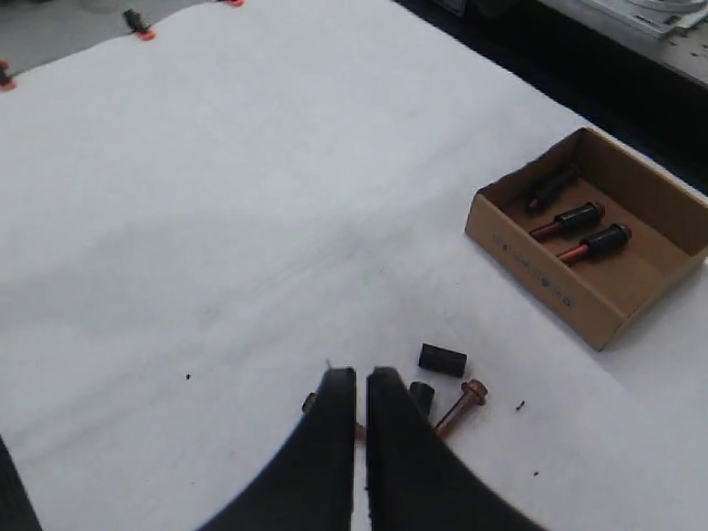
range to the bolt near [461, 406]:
0.373 m.
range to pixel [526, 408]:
0.388 m.
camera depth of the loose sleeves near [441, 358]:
0.393 m.
